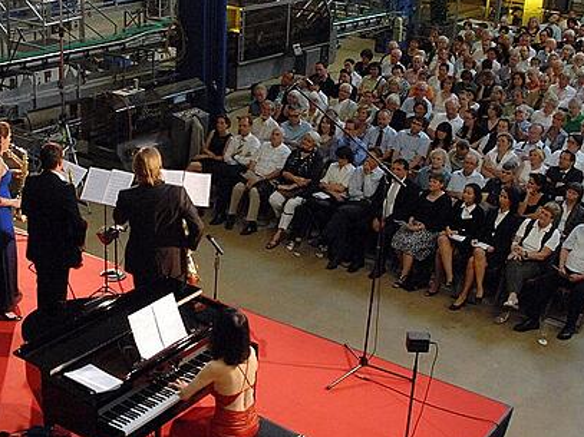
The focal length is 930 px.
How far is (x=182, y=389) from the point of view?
187 inches

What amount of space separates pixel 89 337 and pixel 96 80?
799 cm

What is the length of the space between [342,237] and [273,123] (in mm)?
1828

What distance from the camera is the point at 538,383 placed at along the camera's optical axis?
24.5ft

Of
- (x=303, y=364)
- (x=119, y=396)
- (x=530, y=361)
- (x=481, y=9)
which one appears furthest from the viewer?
(x=481, y=9)

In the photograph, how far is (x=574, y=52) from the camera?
1479cm

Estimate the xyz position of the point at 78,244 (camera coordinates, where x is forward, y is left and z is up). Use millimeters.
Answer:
(6159, 1442, -174)

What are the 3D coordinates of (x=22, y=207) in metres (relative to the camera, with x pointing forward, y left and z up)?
(6.04, 1.79, 0.08)

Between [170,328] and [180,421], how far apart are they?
491 mm

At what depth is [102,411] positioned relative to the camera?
4500 millimetres

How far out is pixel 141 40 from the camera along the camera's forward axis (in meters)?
13.3

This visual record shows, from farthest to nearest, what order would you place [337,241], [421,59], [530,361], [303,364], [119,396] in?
1. [421,59]
2. [337,241]
3. [530,361]
4. [303,364]
5. [119,396]

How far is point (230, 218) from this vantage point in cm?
1008

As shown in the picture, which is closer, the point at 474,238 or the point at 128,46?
the point at 474,238

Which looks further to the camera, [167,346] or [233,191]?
[233,191]

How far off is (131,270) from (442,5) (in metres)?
14.0

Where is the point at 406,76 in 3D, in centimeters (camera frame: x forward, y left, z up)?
(1277, -154, 192)

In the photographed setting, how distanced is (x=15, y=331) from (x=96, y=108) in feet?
16.0

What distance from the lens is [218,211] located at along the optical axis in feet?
33.6

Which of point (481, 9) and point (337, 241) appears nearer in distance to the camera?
point (337, 241)

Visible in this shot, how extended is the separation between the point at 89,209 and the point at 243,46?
15.4 ft

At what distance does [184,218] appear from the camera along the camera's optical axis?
6055 millimetres

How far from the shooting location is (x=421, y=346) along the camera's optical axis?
199 inches
